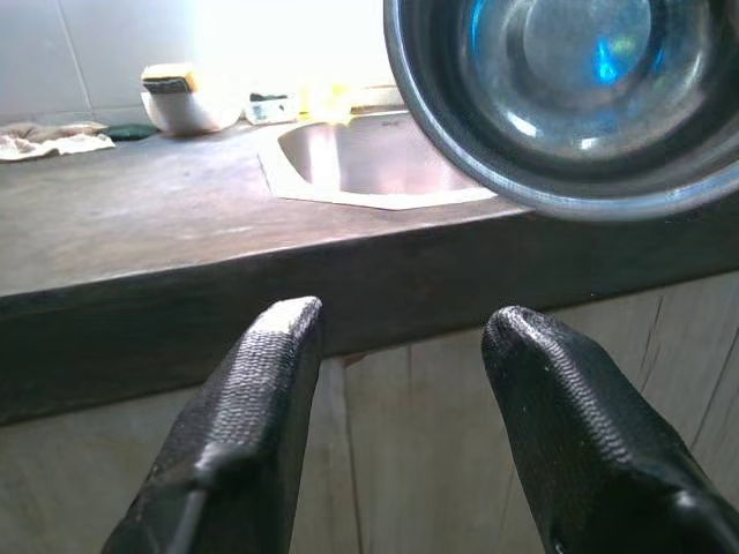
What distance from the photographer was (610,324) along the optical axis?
1.381 ft

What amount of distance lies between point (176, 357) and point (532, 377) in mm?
253

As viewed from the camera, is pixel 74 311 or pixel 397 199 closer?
pixel 74 311

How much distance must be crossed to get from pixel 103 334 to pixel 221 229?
100mm

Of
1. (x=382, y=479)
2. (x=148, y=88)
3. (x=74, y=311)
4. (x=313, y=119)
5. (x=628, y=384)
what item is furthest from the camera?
(x=313, y=119)

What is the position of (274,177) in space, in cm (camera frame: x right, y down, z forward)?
(-9.1, -9.2, 44.0)

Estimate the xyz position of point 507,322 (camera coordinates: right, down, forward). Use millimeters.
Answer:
(26, 9, 91)

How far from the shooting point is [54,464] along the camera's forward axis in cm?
31.8

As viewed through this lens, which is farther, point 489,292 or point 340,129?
point 340,129

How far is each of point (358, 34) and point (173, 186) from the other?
51.7cm

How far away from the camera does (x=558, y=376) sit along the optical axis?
0.070 meters

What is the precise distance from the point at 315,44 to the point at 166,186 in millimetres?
475

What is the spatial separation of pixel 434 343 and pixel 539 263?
97mm

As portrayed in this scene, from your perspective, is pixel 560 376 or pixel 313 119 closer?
pixel 560 376

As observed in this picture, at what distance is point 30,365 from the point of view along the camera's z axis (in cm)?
26.1

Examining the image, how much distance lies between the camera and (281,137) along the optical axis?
66.3cm

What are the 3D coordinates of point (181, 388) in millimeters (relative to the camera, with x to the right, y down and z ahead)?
(-121, 72, 299)

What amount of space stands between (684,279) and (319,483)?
35.7 centimetres

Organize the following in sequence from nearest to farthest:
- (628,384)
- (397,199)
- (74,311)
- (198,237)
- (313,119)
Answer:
(628,384) → (74,311) → (198,237) → (397,199) → (313,119)

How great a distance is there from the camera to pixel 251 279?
277 mm

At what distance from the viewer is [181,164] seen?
51.2 cm

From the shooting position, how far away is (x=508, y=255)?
322 mm

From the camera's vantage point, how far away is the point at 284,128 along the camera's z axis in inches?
27.82
